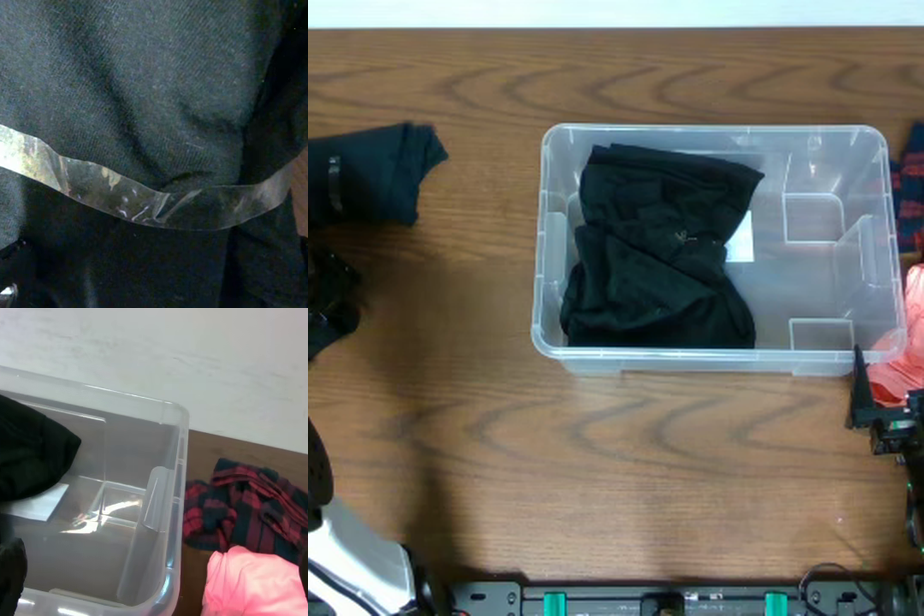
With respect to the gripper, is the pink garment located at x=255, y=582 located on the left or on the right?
Right.

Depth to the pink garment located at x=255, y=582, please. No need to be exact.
248 millimetres.

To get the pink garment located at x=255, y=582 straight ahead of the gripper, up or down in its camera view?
Down.

